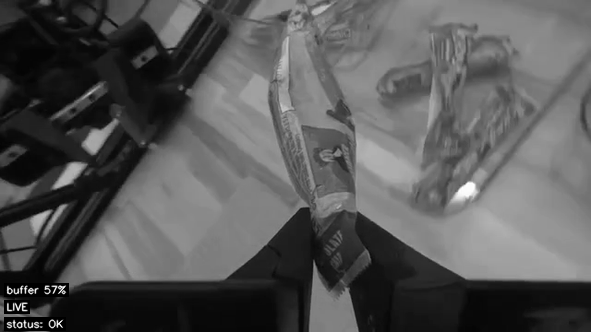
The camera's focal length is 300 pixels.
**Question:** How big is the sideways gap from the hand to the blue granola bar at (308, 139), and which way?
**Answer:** Left 0.7 centimeters

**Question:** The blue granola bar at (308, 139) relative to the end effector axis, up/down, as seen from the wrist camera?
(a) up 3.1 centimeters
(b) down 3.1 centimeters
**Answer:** a

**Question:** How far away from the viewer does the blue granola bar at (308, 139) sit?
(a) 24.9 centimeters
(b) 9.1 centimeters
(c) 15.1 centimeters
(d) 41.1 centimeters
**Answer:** b

